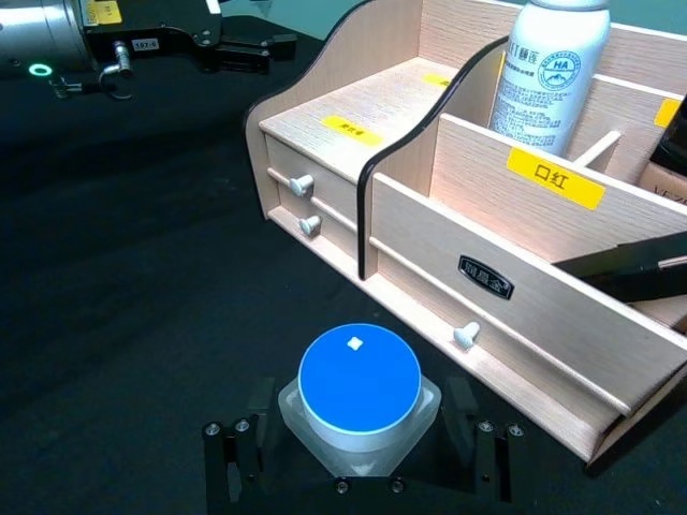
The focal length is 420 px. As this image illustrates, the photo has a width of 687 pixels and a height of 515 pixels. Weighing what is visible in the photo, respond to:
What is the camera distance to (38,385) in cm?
24.8

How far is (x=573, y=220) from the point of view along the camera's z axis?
8.46 inches

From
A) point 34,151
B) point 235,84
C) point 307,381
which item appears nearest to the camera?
point 307,381

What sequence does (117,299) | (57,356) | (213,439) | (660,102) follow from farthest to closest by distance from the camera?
(117,299) → (57,356) → (660,102) → (213,439)

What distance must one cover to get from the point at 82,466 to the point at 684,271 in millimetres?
289

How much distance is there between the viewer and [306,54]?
623 millimetres

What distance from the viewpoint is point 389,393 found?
0.177 m

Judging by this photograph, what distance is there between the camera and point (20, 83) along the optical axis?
0.569 metres

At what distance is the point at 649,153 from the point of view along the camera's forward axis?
22.7cm

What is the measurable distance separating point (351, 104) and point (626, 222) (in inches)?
7.67

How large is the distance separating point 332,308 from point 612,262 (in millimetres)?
161

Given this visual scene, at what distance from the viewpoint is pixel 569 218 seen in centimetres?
21.7

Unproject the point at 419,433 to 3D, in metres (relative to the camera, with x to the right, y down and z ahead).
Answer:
(0.037, 0.083, 0.199)

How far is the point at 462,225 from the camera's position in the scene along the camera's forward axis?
19.8 centimetres

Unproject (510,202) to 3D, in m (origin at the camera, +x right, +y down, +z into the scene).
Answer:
(0.096, -0.032, 0.240)

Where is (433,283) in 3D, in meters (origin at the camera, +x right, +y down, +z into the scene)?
(0.051, 0.014, 0.236)

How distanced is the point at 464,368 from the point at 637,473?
0.092 m

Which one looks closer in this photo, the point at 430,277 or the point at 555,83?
the point at 555,83

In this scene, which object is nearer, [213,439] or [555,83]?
[213,439]

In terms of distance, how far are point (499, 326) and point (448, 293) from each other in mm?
32

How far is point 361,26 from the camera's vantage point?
1.029 feet
